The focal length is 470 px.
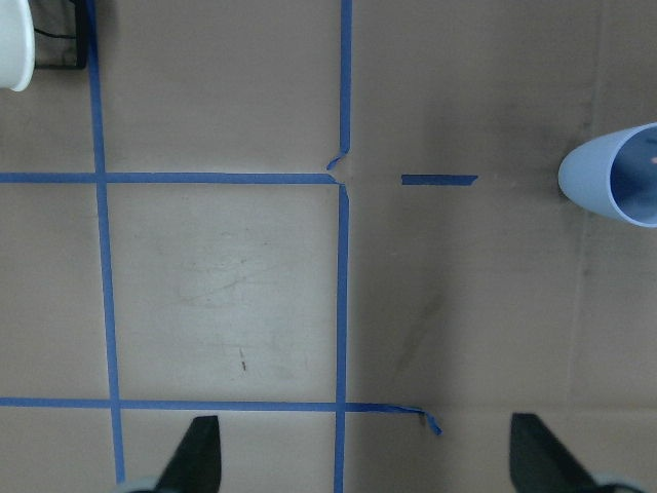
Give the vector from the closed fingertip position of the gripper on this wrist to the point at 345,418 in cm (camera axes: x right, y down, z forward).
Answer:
(0.1, 12.5, 34.4)

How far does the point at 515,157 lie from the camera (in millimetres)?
459

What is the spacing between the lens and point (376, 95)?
0.452 m

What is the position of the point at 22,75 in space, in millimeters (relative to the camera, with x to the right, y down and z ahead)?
(-238, -131, 362)

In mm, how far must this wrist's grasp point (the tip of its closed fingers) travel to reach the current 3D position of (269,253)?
330

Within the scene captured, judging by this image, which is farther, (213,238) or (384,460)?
(384,460)

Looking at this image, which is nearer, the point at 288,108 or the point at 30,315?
the point at 288,108

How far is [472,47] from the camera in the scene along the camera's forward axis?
0.443m

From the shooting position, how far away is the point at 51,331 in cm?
49.3

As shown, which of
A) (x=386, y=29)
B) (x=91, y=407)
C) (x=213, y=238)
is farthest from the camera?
(x=91, y=407)

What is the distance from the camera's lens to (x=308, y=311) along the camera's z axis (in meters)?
0.486

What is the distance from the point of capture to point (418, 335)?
489 millimetres

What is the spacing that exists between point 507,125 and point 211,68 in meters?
0.287

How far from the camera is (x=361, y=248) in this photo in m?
0.475

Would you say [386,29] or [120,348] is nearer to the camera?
[386,29]

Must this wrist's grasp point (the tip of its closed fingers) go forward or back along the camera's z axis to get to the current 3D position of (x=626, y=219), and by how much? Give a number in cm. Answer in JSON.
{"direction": "forward", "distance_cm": 20.3}

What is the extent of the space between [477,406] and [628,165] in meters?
0.278

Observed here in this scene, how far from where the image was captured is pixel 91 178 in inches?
18.41

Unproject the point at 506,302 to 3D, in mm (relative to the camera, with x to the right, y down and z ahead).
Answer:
(176, 57, 482)

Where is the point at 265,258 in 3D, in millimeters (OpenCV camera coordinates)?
(-68, 13, 478)

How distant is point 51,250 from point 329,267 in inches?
11.06

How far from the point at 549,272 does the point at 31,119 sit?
0.532m

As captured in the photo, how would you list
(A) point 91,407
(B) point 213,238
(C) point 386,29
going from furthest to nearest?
1. (A) point 91,407
2. (B) point 213,238
3. (C) point 386,29

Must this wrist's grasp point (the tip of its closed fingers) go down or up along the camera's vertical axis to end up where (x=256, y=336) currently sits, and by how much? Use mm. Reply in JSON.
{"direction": "down", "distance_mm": 35}

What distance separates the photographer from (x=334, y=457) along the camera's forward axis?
51.2cm

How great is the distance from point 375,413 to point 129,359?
0.866 ft

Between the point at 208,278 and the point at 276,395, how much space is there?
14.3 cm
